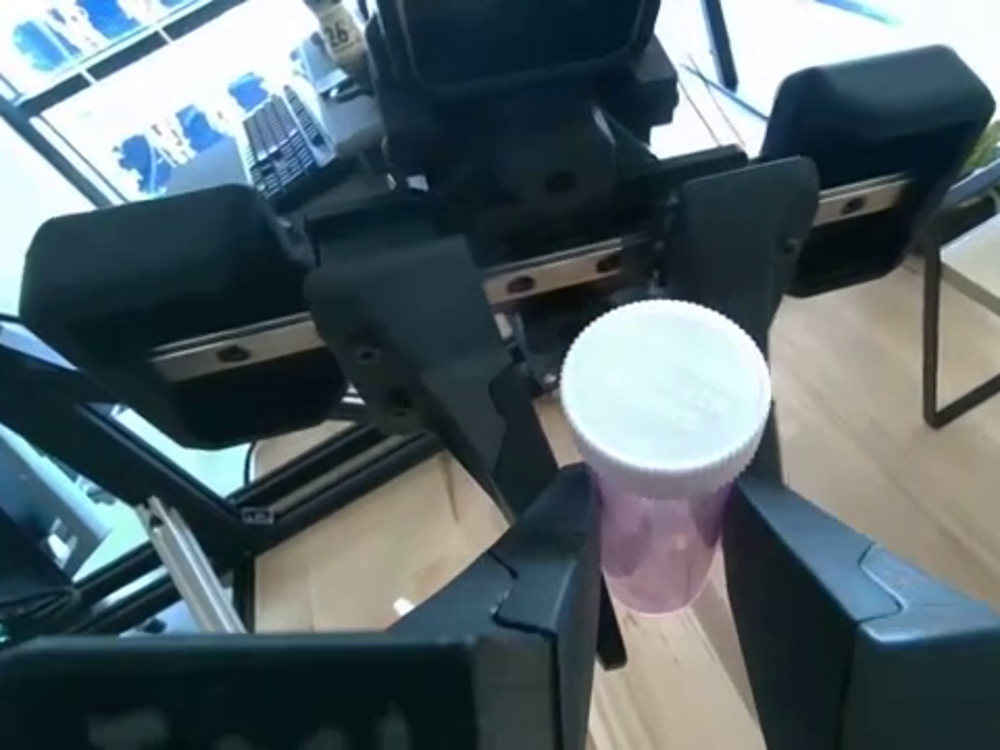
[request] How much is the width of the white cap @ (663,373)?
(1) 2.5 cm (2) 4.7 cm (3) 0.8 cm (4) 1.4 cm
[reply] (1) 2.5 cm
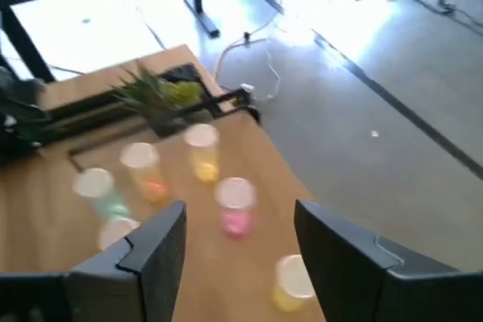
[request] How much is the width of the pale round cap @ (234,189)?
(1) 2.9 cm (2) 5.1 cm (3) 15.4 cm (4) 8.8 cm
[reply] (1) 2.9 cm
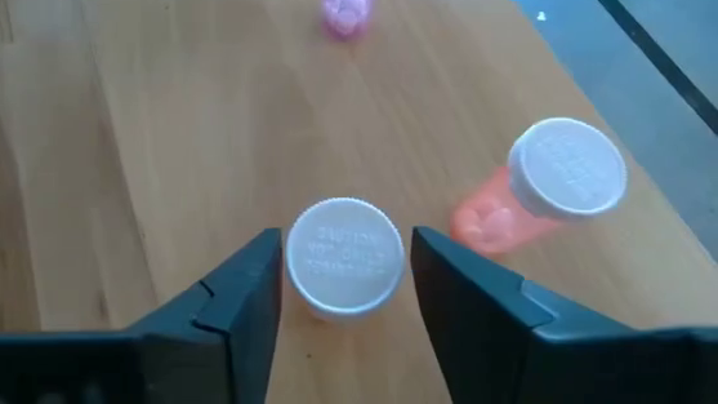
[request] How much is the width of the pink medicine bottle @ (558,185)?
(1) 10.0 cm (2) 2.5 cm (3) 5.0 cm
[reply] (2) 2.5 cm
